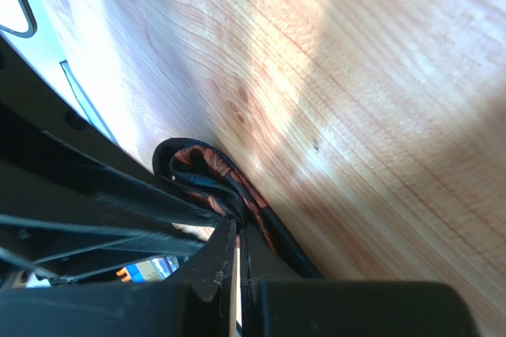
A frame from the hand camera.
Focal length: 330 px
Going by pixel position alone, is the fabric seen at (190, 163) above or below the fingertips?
Above.
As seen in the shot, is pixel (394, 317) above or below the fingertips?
Below.
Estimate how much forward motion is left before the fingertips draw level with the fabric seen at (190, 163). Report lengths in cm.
Roughly 3.2 centimetres.
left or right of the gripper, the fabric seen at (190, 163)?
Left.
